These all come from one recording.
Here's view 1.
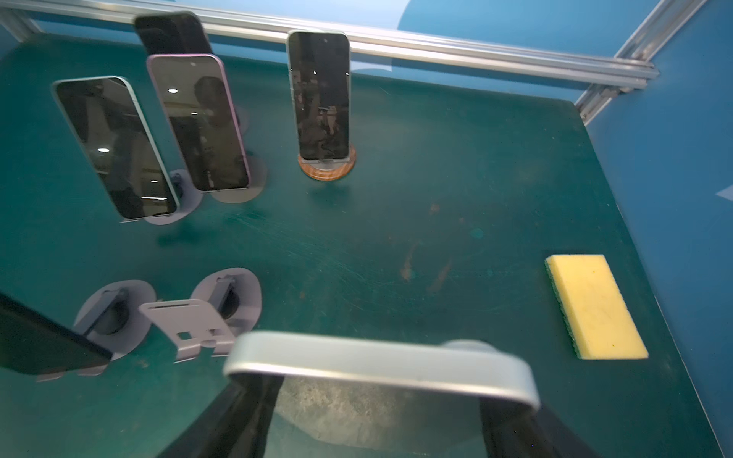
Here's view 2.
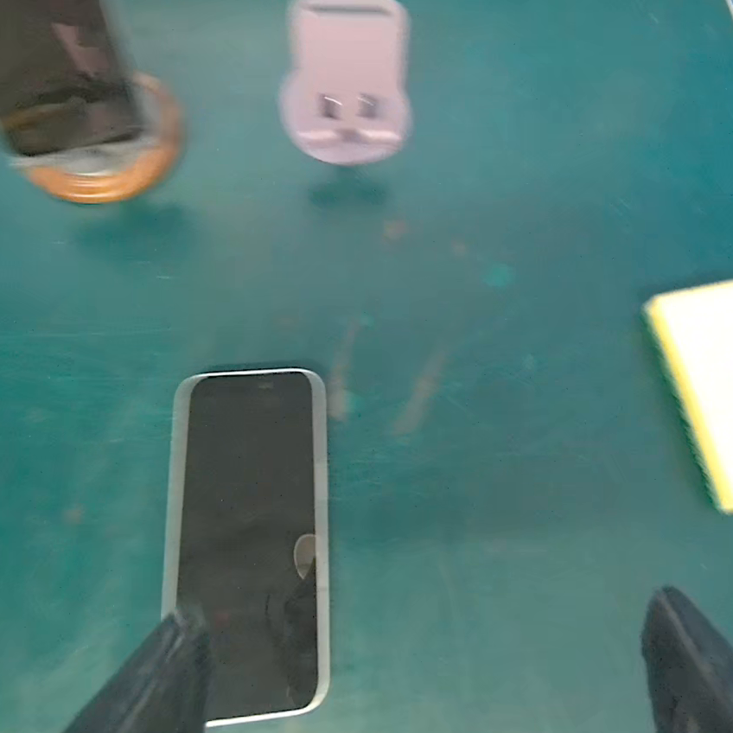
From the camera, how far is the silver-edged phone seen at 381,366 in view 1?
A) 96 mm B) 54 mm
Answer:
B
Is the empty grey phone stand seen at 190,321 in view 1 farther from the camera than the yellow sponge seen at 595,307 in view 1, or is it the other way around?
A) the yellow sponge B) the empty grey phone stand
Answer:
A
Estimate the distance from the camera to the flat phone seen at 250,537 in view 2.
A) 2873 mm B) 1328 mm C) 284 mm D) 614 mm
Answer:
C
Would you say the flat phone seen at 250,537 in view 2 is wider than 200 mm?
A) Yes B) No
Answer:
B
